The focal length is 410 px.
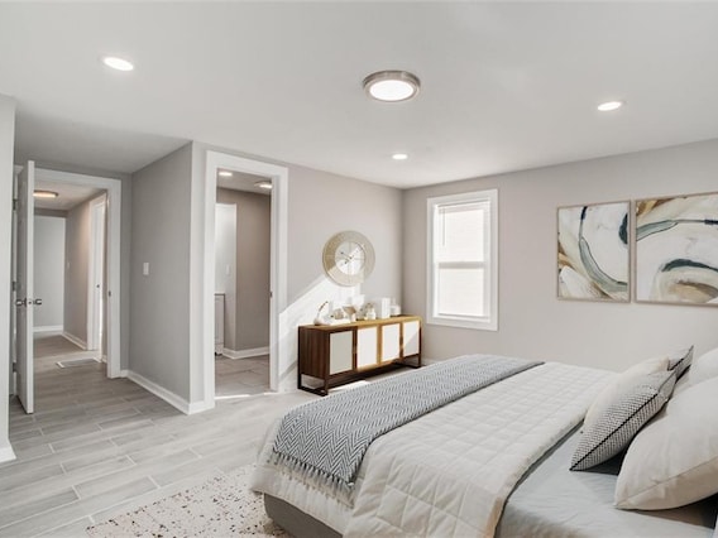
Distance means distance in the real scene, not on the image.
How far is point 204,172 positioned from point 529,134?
2.84 metres

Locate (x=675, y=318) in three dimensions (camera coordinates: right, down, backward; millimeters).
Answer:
(2781, 438, -3528)

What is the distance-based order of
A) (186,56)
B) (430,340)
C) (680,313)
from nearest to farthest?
1. (186,56)
2. (680,313)
3. (430,340)

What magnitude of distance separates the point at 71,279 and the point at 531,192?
7906 mm

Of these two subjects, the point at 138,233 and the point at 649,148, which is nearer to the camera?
the point at 649,148

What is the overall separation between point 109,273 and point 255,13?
401cm

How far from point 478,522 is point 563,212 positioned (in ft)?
12.1

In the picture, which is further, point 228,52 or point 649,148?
point 649,148

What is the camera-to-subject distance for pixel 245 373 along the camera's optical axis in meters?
5.13

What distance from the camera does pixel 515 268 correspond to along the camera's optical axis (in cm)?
458

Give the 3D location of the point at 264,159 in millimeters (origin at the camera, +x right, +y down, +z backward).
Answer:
(-941, -1100, -4214)

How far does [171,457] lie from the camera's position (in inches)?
111

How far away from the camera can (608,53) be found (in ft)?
6.86

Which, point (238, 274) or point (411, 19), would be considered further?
point (238, 274)

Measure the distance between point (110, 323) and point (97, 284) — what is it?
7.10 feet

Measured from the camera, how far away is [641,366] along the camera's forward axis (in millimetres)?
1769

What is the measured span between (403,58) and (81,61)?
5.80ft

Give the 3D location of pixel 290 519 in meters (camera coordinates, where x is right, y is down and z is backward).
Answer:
(-0.30, 1.12, -1.86)

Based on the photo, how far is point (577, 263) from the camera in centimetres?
409

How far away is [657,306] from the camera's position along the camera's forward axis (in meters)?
3.62

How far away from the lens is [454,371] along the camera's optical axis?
2560mm

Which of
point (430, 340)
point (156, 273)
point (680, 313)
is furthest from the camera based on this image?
point (430, 340)

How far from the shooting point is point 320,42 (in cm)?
206
